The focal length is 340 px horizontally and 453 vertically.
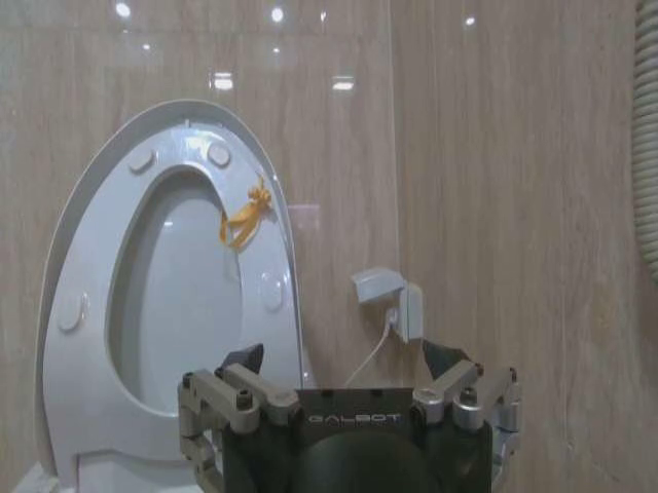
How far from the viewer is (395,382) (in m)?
0.837

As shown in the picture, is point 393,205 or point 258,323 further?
point 393,205

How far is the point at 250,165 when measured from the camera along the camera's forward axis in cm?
57.5

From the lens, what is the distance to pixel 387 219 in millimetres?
877

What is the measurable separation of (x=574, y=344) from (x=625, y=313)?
61mm

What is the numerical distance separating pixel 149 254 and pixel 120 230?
0.052 meters

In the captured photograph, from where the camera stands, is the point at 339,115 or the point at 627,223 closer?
the point at 627,223

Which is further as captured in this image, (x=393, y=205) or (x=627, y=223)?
(x=393, y=205)

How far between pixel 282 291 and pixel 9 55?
0.800 m

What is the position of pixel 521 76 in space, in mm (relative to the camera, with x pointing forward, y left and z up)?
(409, -234, 164)

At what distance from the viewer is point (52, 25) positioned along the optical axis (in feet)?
2.506

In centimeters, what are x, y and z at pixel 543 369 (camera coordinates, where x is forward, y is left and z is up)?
(38.2, -24.4, -10.3)

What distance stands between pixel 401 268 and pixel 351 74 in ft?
1.335

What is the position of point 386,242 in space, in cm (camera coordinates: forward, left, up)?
(87.4, -13.8, 1.7)

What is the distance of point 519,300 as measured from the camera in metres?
0.420

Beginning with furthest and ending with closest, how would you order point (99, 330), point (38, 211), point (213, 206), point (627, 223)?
point (38, 211) > point (213, 206) > point (99, 330) > point (627, 223)

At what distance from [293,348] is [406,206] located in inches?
18.01

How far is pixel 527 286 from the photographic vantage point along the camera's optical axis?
0.405 m

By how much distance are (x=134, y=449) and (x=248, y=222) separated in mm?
287

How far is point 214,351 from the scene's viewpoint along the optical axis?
0.551 metres

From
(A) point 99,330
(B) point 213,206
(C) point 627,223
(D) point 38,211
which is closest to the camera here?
(C) point 627,223

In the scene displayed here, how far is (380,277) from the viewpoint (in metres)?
0.752

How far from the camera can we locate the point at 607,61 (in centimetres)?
30.1
